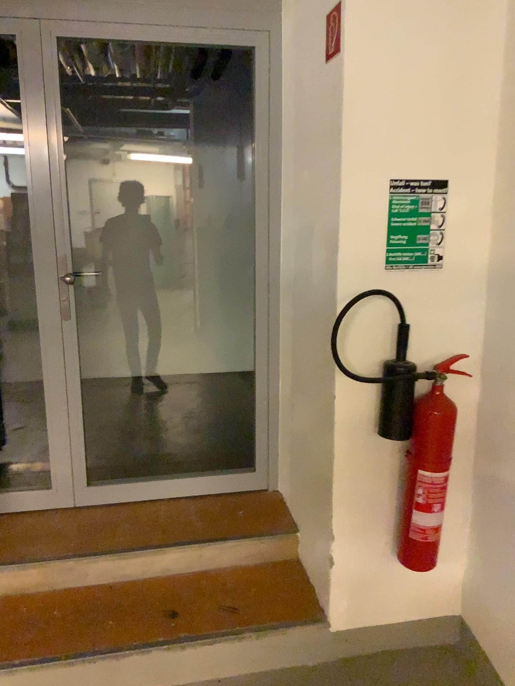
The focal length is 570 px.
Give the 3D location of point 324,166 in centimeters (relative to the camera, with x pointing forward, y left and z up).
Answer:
(195, -23, 57)

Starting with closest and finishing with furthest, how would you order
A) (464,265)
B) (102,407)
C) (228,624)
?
(464,265) → (228,624) → (102,407)

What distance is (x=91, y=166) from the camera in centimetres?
441

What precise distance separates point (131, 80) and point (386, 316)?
3.33 metres

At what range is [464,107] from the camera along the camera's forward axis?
1.80 meters

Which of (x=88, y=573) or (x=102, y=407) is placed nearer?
(x=88, y=573)

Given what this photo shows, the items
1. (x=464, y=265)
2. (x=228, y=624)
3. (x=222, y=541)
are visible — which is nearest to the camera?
(x=464, y=265)

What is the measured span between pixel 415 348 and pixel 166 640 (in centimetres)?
132

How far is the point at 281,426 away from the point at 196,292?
2345 mm

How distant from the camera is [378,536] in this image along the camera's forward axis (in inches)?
80.1

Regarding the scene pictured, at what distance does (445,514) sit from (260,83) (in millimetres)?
1908

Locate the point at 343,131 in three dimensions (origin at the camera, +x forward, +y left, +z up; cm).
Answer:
(174, -26, 62)

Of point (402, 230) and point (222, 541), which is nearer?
point (402, 230)

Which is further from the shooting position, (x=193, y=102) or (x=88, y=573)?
(x=193, y=102)

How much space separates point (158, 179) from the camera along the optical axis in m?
4.51

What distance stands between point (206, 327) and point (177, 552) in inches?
105

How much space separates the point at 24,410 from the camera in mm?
4594

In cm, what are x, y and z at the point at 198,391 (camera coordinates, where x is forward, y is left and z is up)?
(450, 45, -44)

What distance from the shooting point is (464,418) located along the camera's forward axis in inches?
79.1

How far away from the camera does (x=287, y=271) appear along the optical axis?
2.35 m

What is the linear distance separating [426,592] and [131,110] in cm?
383

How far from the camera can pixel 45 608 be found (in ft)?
6.84

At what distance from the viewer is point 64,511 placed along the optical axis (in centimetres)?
254
